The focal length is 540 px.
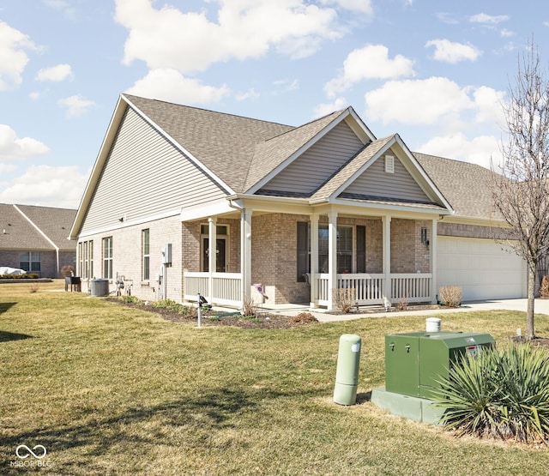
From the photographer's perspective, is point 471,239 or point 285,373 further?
point 471,239

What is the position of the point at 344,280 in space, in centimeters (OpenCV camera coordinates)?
(208, 125, 1609)

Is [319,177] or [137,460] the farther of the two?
[319,177]

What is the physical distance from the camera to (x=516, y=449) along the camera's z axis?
5.01 m

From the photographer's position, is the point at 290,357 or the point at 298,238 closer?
the point at 290,357

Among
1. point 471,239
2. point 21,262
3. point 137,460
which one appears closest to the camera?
point 137,460

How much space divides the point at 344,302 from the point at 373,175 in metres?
4.40

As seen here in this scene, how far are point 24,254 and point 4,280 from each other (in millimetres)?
6181

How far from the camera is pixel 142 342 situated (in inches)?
429

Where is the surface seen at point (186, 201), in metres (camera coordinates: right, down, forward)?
(-3.02, -1.26, 18.52)

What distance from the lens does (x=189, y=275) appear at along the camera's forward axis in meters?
18.2

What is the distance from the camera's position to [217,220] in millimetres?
19047

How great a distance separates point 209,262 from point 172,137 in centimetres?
479

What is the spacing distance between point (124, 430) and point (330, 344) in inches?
218

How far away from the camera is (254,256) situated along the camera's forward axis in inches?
707

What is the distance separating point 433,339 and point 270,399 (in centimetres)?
216

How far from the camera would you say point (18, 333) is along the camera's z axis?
484 inches

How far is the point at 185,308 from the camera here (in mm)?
16188

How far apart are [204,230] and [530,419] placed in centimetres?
1498

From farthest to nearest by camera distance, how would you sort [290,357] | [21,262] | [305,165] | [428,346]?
1. [21,262]
2. [305,165]
3. [290,357]
4. [428,346]

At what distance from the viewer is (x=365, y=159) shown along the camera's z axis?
16.7 m

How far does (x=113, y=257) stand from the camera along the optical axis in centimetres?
2534

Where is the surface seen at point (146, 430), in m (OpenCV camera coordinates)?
(-1.31, 1.98, 5.54)
